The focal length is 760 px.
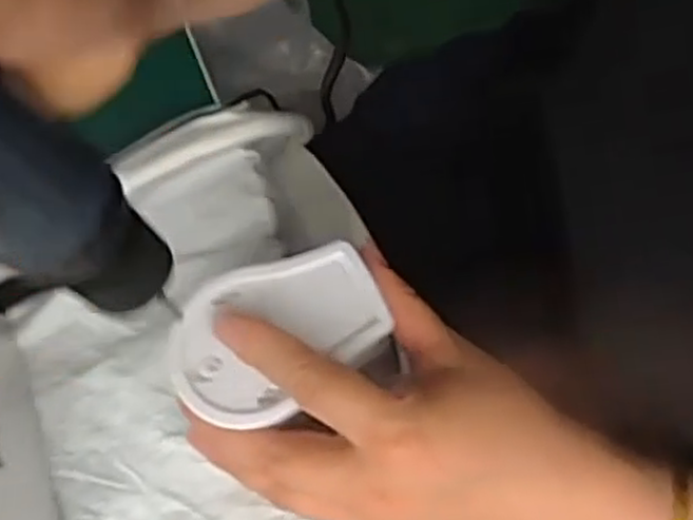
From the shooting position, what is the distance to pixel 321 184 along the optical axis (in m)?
0.48

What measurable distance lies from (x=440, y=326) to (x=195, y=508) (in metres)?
0.14

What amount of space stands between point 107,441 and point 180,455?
35 millimetres

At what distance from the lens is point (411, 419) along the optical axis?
0.30 metres

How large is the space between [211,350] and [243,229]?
8.3 centimetres

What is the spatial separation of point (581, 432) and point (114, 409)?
20.8 centimetres

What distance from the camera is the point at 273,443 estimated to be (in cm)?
31.9

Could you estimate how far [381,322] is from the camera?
0.33 m

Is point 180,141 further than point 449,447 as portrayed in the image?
Yes

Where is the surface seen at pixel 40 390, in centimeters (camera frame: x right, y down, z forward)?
(-14.2, 5.8, 37.6)

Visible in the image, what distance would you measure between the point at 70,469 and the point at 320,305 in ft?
0.46

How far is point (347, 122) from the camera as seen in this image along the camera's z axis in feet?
1.55

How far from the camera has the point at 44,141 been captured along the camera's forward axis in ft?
0.64

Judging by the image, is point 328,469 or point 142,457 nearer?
point 328,469

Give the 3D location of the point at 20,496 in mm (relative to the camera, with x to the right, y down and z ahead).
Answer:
(-141, 99, 358)

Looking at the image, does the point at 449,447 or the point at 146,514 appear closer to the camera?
the point at 449,447

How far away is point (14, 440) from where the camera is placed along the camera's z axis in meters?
0.36

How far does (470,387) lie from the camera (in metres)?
0.31

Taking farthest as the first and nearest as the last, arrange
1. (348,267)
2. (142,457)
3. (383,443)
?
(142,457) → (348,267) → (383,443)

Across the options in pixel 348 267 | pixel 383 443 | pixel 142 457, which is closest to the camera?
pixel 383 443

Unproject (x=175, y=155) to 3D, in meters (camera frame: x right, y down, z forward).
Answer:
(-0.089, -0.056, 0.396)

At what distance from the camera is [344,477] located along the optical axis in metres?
0.31

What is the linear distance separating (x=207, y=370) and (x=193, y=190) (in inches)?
4.32
